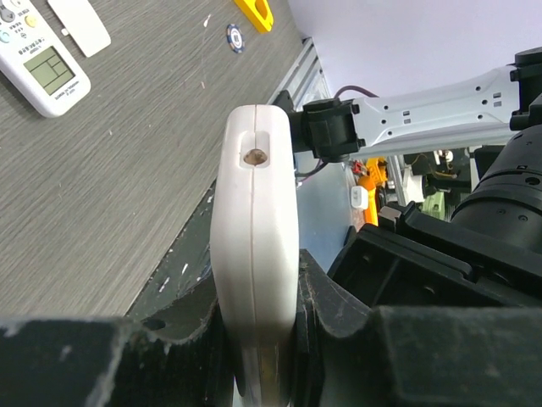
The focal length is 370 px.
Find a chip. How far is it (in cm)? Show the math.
Pixel: (234, 37)
Edge pixels: (228, 26), (241, 51)
Apparent span = √((241 − 228)² + (51 − 26)²) = 28 px
True span ≈ 3.8 cm
Distance from the camera = focal length × true span / apparent span = 370 × 3.8 / 28 = 50.2 cm
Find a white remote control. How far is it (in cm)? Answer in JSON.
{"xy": [4, 25], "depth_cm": 24.3}
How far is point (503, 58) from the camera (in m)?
0.686
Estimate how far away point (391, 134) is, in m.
0.491
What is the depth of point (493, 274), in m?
0.142
